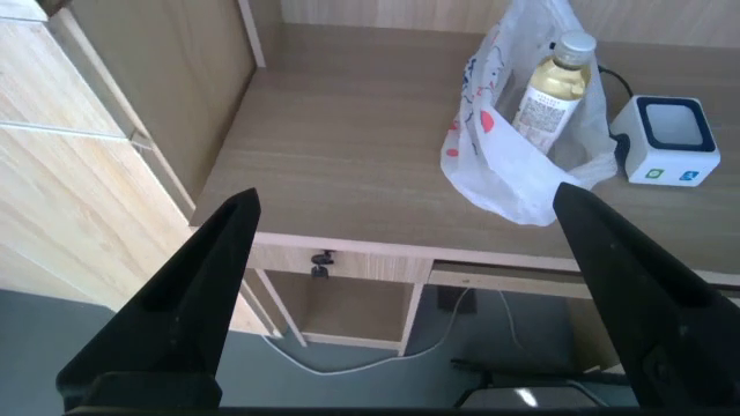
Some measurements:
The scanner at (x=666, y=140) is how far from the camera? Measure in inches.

18.7 in

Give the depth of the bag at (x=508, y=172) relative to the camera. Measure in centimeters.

43.5 cm

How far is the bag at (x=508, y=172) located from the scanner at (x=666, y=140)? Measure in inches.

8.7 in

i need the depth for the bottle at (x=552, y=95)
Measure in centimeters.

42.7 cm

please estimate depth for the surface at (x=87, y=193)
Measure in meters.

0.517 m

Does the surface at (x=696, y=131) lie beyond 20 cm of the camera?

yes

